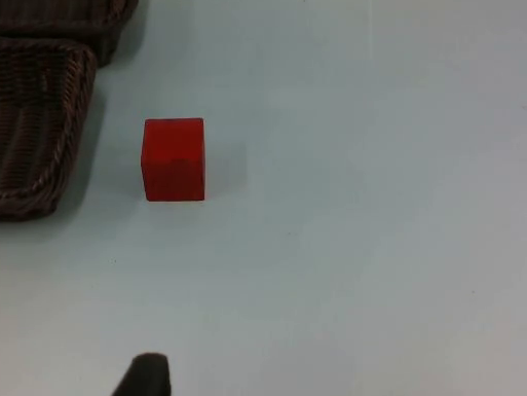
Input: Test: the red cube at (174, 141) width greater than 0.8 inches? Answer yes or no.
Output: yes
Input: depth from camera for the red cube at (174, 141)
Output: Close to 19.4 inches.
